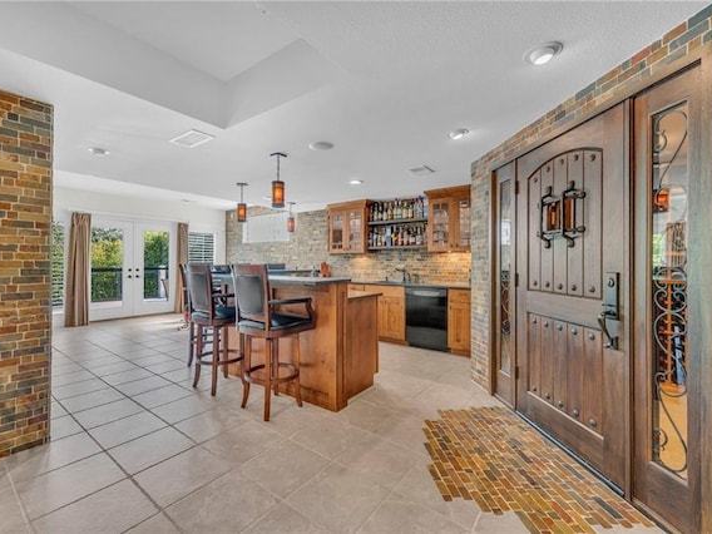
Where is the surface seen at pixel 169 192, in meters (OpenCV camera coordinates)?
(-3.65, -1.46, 6.42)

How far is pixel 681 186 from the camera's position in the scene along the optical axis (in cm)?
176

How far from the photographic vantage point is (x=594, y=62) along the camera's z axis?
205 centimetres

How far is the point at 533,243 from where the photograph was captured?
9.22 ft

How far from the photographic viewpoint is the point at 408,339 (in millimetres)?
5537

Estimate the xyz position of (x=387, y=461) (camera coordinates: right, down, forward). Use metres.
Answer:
(0.21, 1.30, 2.26)

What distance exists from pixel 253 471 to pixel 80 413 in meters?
1.87

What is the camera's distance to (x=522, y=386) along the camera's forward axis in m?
2.97

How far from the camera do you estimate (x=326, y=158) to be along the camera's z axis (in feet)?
12.3

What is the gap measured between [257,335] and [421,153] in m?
2.53

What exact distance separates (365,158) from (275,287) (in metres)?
1.76

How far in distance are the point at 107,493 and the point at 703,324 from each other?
10.4ft

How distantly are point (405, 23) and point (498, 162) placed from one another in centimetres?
198

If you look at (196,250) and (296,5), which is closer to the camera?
(296,5)

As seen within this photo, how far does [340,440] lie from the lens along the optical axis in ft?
8.22

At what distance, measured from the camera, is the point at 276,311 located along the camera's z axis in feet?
11.2

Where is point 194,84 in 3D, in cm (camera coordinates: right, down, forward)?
(-128, -144, 261)

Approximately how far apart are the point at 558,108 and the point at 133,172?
4805mm

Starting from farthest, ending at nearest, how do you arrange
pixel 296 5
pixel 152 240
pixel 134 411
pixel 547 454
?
pixel 152 240 → pixel 134 411 → pixel 547 454 → pixel 296 5

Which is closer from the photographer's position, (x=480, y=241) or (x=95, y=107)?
(x=95, y=107)

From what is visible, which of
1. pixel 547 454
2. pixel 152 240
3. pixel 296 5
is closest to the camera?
pixel 296 5

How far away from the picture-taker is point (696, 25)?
5.49 feet

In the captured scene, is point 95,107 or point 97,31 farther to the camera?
point 95,107
